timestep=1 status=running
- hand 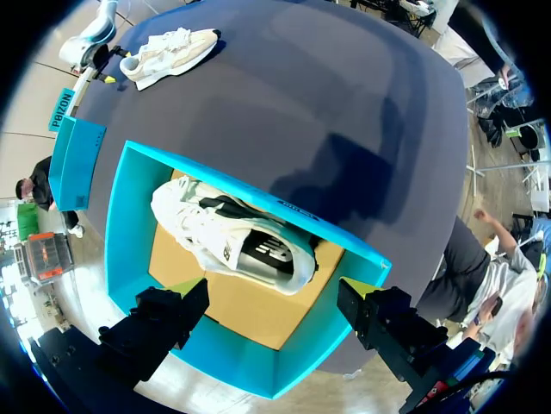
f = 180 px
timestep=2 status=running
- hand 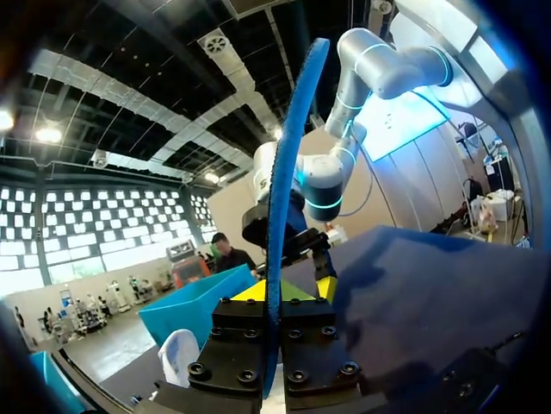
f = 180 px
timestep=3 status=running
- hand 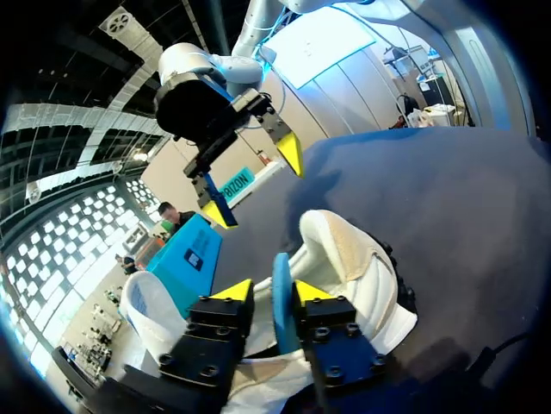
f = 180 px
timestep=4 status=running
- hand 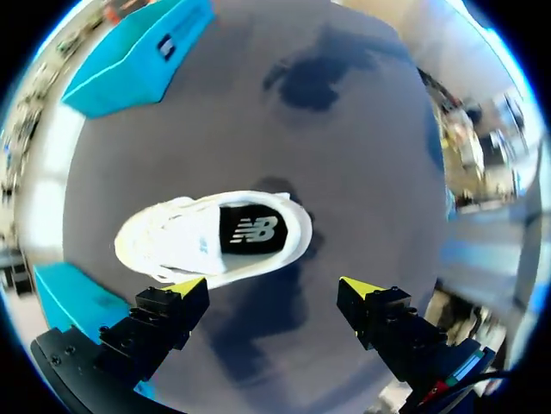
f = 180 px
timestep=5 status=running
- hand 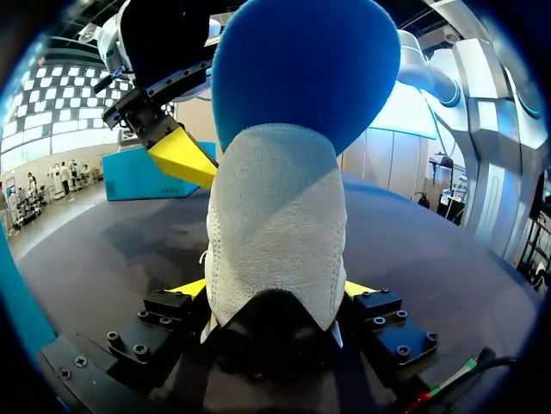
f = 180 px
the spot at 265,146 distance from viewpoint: 7 centimeters
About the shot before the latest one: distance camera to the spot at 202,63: 27 centimeters
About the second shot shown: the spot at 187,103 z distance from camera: 349 centimeters
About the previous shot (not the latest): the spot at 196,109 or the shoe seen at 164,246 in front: the shoe seen at 164,246
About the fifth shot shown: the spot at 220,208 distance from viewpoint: 8 centimeters
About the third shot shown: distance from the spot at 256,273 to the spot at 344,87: 245 centimeters
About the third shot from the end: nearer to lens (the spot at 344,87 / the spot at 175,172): the spot at 344,87
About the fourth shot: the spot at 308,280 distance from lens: 26 centimeters
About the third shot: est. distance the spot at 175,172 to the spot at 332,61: 233 centimeters
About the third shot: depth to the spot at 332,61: 125 centimeters
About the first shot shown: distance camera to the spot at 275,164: 30 centimeters
